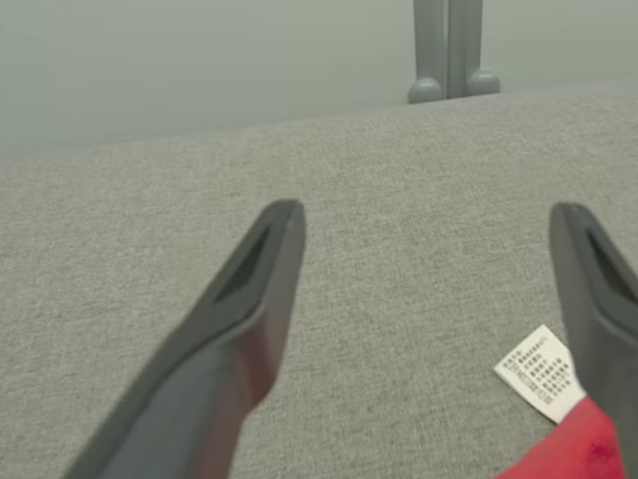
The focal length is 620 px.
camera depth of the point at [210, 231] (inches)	11.5
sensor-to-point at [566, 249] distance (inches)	3.6
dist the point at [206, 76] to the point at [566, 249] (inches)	24.1
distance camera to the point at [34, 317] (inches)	10.4
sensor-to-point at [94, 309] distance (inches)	10.3
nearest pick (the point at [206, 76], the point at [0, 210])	point at [0, 210]
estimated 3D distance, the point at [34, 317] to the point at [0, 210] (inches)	3.8
